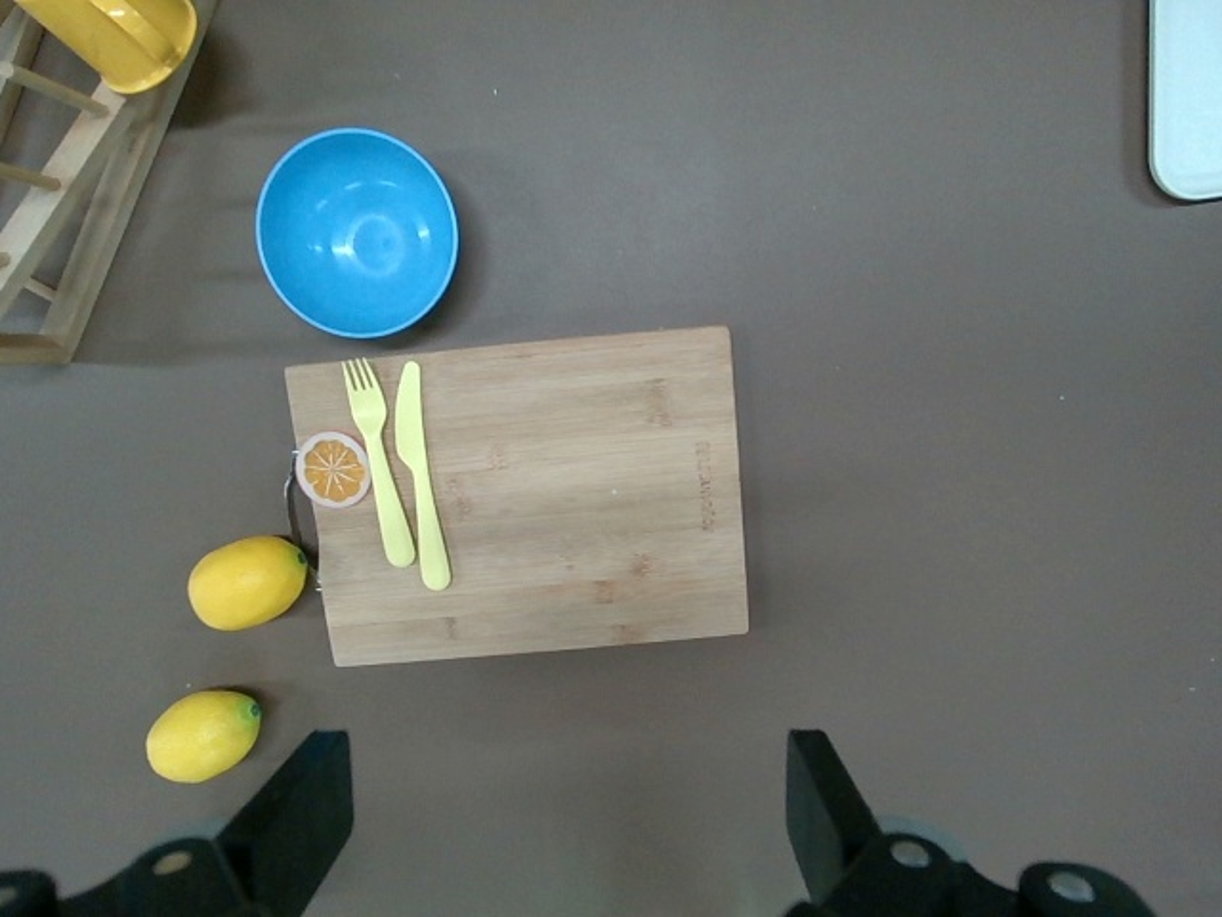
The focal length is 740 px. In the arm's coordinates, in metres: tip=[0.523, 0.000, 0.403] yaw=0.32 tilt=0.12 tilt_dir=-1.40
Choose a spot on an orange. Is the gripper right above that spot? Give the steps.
Orange: pixel (333, 463)
Going straight down, the gripper lands at: (612, 442)
Error right in the image ≈ -0.210 m
Error up in the image ≈ -0.011 m
Image right, in the arm's axes = (cos(yaw), sin(yaw)) = (cos(0.32), sin(0.32)) = (0.949, 0.315)
Image up, in the arm's axes = (-sin(yaw), cos(yaw)) = (-0.315, 0.949)
Move = error right × image right + error up × image up = -0.210 × (0.949, 0.315) + (-0.011) × (-0.315, 0.949) = (-0.196, -0.077) m
New position = tip + move = (0.523, 0.000) + (-0.196, -0.077) = (0.327, -0.077) m
Length of the move = √((-0.196)² + (-0.077)²) = 0.211 m
Lined up (within 0.02 m)? 0.211 ≥ 0.02, so no
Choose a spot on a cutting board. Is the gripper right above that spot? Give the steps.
Cutting board: pixel (583, 453)
Going straight down, the gripper lands at: (612, 442)
Error right in the image ≈ -0.022 m
Error up in the image ≈ -0.009 m
Image right, in the arm's axes = (cos(yaw), sin(yaw)) = (cos(0.32), sin(0.32)) = (0.949, 0.315)
Image up, in the arm's axes = (-sin(yaw), cos(yaw)) = (-0.315, 0.949)
Move = error right × image right + error up × image up = -0.022 × (0.949, 0.315) + (-0.009) × (-0.315, 0.949) = (-0.018, -0.015) m
New position = tip + move = (0.523, 0.000) + (-0.018, -0.015) = (0.505, -0.015) m
Length of the move = √((-0.018)² + (-0.015)²) = 0.023 m
Lined up (within 0.02 m)? 0.023 ≥ 0.02, so no
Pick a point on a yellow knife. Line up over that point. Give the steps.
Yellow knife: pixel (409, 409)
Going straight down, the gripper lands at: (612, 442)
Error right in the image ≈ -0.150 m
Error up in the image ≈ 0.028 m
Image right, in the arm's axes = (cos(yaw), sin(yaw)) = (cos(0.32), sin(0.32)) = (0.949, 0.315)
Image up, in the arm's axes = (-sin(yaw), cos(yaw)) = (-0.315, 0.949)
Move = error right × image right + error up × image up = -0.150 × (0.949, 0.315) + 0.028 × (-0.315, 0.949) = (-0.151, -0.021) m
New position = tip + move = (0.523, 0.000) + (-0.151, -0.021) = (0.372, -0.021) m
Length of the move = √((-0.151)² + (-0.021)²) = 0.152 m
Lined up before the move (within 0.02 m)? 0.152 ≥ 0.02, so no
